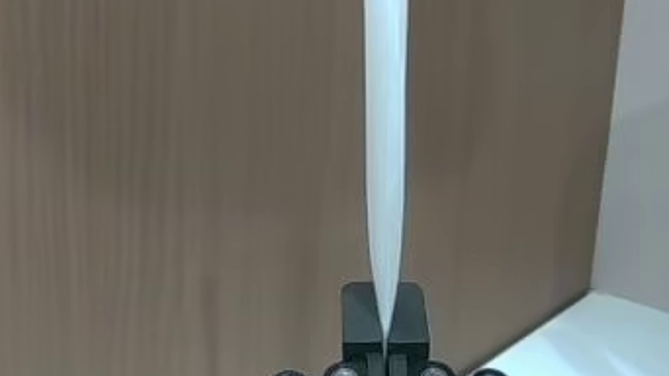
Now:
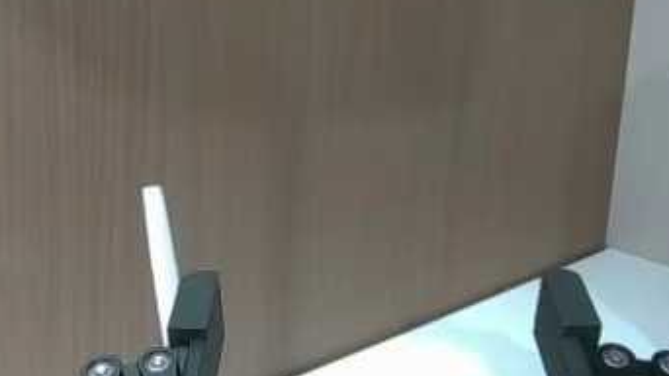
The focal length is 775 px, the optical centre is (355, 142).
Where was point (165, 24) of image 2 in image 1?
[184, 117]
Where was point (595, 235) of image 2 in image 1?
[582, 276]
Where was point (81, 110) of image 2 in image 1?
[93, 226]
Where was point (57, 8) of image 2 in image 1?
[68, 114]
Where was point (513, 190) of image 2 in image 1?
[513, 243]
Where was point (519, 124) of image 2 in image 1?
[520, 175]
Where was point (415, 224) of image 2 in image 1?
[425, 292]
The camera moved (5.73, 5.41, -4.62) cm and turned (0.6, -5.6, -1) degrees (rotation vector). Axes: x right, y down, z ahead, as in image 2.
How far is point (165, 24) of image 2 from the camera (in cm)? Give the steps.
In image 1: (184, 117)
Lens distortion: small
Without the rotation = (184, 117) rotated by (-0.6, 5.6, 1) degrees = (262, 123)
Parallax in y = 123 - 24 = 99 px
Pixels from centre = 123 - 142 = -19 px
Depth = (focal length × move down - pixels from centre × move ahead) / parallax = (775 × 5.41 - (-19) × (-4.62)) / 99 = (4192.75 - 87.78) / 99 = 4104.97 / 99 = 41.5 cm
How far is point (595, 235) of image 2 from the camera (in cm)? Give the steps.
In image 1: (582, 276)
Lens distortion: small
Without the rotation = (582, 276) rotated by (-0.6, 5.6, 1) degrees = (665, 294)
Parallax in x = 665 - 595 = 70 px
Pixels from centre = 665 - 355 = 310 px
Depth = (focal length × move right - pixels from centre × move ahead) / parallax = (775 × 5.73 - 310 × (-4.62)) / 70 = (4440.75 - (-1432.2)) / 70 = 5872.95 / 70 = 83.9 cm
